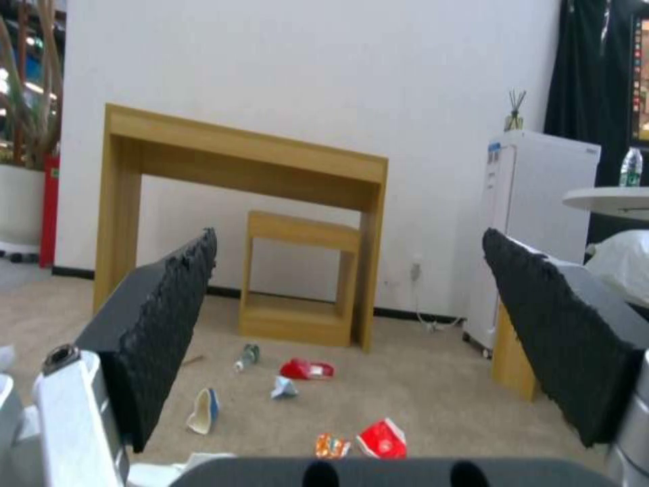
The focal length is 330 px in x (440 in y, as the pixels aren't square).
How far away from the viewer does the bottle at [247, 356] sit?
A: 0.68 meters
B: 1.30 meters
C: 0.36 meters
B

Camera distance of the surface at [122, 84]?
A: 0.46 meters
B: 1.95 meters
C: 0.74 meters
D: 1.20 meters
B

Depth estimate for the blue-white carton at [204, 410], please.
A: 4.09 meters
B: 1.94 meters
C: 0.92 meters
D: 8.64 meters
C

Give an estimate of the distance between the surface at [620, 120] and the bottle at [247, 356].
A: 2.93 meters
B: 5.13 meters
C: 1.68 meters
A

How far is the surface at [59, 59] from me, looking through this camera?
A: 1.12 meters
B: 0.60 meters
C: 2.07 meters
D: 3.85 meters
C

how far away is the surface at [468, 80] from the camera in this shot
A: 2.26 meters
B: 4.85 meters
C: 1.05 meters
A

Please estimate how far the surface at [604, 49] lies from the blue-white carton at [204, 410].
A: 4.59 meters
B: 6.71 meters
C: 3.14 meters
C

